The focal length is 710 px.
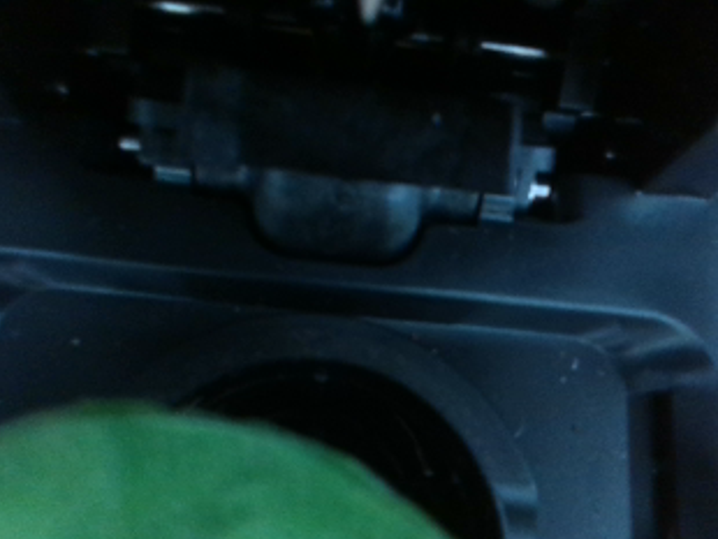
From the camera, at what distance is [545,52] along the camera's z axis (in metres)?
0.102

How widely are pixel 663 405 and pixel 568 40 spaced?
5.3cm

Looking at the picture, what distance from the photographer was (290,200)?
89mm

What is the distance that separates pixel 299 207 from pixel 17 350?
1.61 inches

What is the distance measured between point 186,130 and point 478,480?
55 mm

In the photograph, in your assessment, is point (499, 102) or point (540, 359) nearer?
point (499, 102)

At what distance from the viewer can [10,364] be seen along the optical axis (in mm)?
92

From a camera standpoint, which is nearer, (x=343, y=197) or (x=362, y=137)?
(x=362, y=137)

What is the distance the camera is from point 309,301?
0.096m

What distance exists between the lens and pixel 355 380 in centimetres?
9.4

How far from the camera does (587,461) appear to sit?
9.6 cm

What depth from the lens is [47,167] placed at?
0.301ft

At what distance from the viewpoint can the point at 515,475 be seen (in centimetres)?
8.7

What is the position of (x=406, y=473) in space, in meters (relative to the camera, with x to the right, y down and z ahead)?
(0.007, 0.029, 0.100)

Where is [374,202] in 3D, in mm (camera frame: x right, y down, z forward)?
(2, -8, 89)

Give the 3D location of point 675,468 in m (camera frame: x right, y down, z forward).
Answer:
(0.042, 0.026, 0.094)

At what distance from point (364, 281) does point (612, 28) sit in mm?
51

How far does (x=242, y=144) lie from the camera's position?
64 millimetres

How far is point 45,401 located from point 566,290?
0.226ft

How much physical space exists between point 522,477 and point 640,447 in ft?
0.070

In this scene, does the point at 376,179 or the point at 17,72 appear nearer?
the point at 376,179
